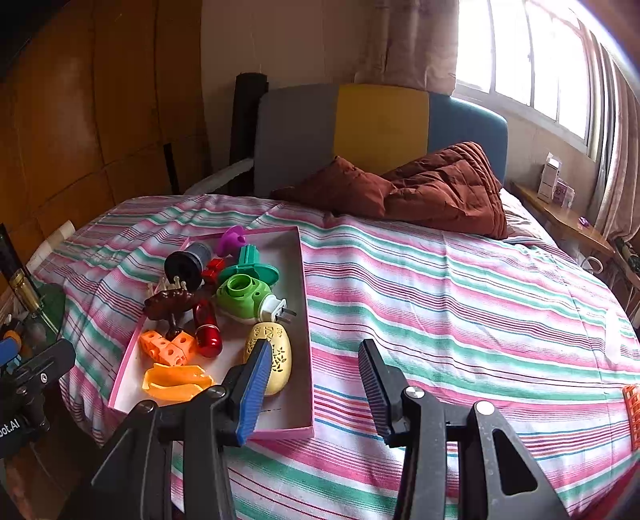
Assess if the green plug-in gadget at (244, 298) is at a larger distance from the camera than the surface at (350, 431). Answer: yes
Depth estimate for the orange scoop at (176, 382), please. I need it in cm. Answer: 18.7cm
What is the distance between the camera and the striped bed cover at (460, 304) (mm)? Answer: 295mm
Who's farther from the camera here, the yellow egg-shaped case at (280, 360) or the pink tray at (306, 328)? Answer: the pink tray
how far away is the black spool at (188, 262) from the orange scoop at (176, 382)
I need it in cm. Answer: 15.4cm
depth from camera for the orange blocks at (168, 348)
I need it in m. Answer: 0.207m
